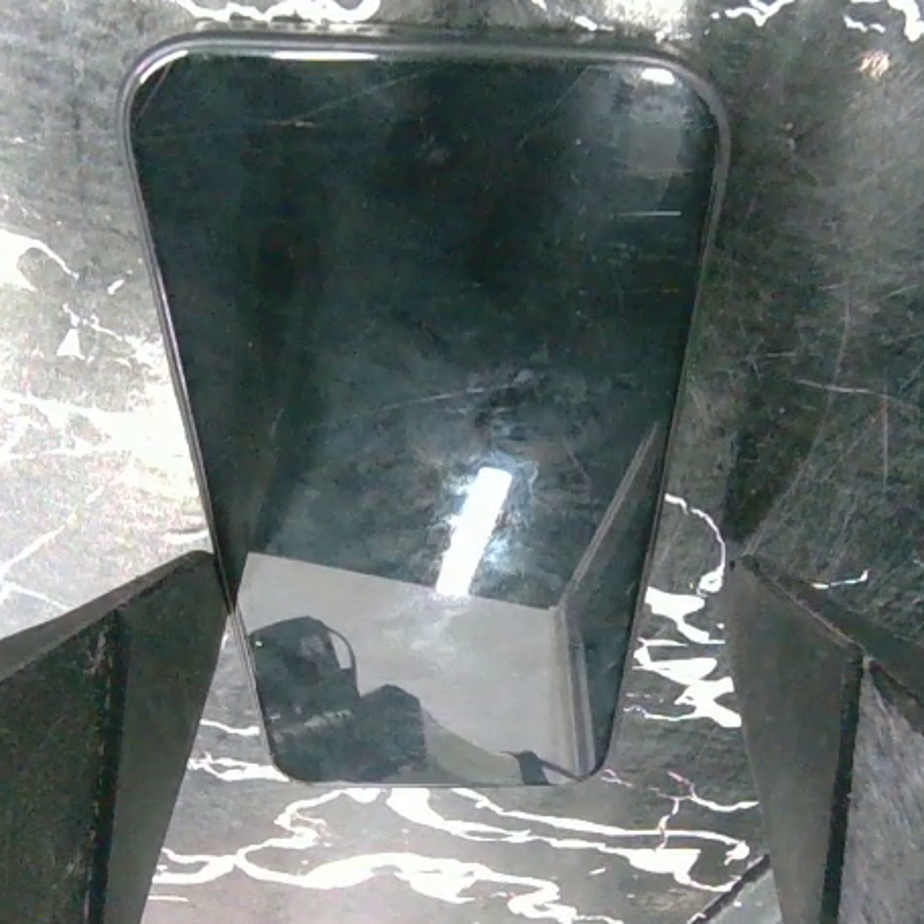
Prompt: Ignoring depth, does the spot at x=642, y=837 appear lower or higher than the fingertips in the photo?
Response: The spot at x=642, y=837 is lower in the photo.

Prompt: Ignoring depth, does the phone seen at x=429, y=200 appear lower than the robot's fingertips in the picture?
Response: No.

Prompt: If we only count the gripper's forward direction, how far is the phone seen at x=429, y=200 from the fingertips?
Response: Roughly 0.6 inches ahead of the tips.

